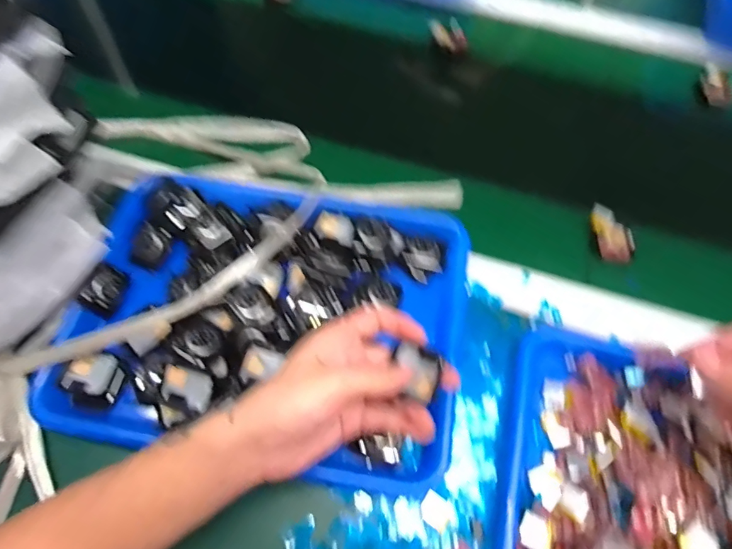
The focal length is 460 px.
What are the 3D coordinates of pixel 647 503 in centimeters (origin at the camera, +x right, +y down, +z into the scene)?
(19.3, 15.8, 31.7)

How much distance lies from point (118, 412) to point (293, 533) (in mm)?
174

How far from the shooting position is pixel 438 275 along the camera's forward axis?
1.405 feet

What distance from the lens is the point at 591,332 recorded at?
42.1 centimetres

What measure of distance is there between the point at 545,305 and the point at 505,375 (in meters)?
0.081

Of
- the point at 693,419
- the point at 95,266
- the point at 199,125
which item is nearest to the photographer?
the point at 693,419

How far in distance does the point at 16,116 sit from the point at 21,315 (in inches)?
6.08

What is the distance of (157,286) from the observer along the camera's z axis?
0.425 meters

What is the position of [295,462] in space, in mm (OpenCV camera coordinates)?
(-45, 120, 294)

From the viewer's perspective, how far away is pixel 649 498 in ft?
1.055

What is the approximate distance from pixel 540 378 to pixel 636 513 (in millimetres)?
114

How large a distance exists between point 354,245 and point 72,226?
0.236 metres

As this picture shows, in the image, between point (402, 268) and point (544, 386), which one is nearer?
point (544, 386)

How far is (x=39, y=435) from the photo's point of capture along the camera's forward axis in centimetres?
36.3

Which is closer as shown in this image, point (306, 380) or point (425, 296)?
point (306, 380)

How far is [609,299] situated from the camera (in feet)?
1.381

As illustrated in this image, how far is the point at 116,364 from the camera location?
37.8 centimetres

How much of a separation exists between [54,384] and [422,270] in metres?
0.322

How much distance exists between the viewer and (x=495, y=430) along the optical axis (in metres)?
0.381

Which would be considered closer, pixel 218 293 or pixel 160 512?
pixel 160 512

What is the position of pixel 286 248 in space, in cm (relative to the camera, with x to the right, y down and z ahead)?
(-7.2, -2.4, 41.9)

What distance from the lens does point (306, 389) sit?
27.7 cm

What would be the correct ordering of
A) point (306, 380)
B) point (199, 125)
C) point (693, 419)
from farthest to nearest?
point (199, 125) → point (693, 419) → point (306, 380)
